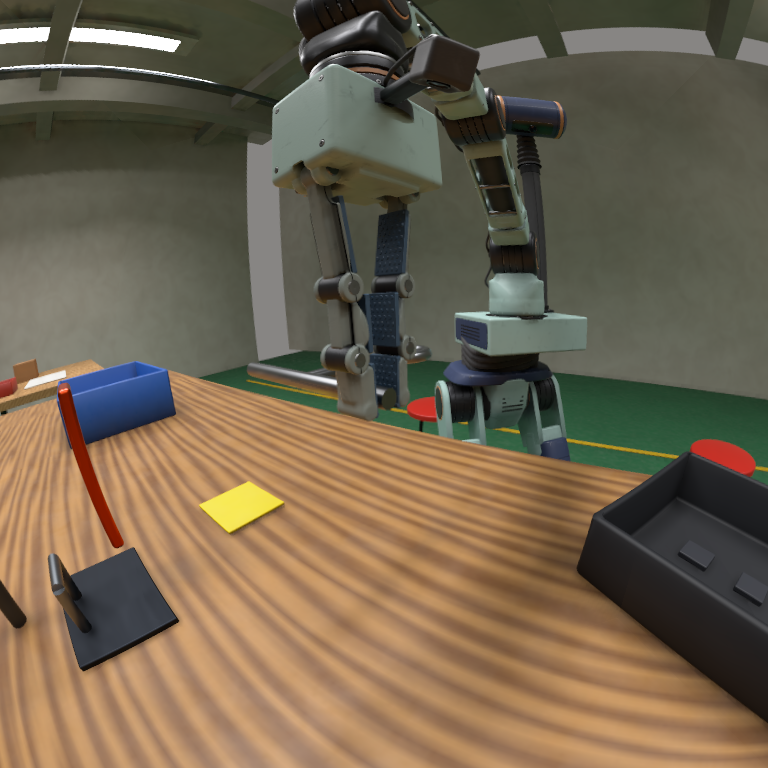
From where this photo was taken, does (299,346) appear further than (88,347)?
Yes

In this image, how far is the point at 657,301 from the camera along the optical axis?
3176 mm

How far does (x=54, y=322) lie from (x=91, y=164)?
2.390 m

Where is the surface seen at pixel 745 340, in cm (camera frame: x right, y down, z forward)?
(436.2, -52.5, 249.7)

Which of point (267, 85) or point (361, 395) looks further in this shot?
point (267, 85)

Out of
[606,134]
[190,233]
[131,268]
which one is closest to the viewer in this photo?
[606,134]

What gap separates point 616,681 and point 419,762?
0.555 ft

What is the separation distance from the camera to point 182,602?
0.907 ft

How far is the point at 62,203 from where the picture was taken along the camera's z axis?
2.848m

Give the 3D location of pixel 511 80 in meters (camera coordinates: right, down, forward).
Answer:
(1.807, -4.302, 3.316)

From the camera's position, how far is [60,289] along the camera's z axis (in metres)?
3.146

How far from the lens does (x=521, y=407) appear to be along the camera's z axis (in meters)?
0.831

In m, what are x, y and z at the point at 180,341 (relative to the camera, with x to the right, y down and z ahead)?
(-3.274, -0.684, 4.869)

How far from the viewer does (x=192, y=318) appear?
4988 mm

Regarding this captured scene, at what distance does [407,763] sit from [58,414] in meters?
1.547

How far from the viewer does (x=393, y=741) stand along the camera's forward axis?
0.152 meters

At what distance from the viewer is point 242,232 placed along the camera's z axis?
5.461 metres

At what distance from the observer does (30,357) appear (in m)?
2.899

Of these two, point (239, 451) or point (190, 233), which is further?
point (190, 233)

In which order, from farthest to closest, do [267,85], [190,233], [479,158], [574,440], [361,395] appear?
[190,233]
[267,85]
[574,440]
[479,158]
[361,395]

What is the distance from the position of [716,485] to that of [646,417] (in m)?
2.927

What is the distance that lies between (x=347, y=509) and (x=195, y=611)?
9.88 inches

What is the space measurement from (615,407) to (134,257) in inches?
254.22
